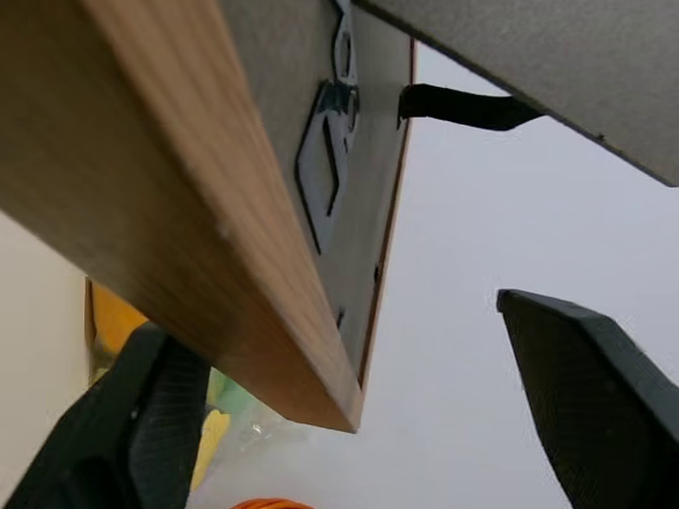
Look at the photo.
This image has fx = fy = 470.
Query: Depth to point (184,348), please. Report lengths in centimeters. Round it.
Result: 7 centimeters
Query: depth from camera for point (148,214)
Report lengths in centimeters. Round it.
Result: 5 centimeters
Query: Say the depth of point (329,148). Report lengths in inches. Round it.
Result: 3 inches
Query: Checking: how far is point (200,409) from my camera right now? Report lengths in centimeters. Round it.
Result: 8 centimeters
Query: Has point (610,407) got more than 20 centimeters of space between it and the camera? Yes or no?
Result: no
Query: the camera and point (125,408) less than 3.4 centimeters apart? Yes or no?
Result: no
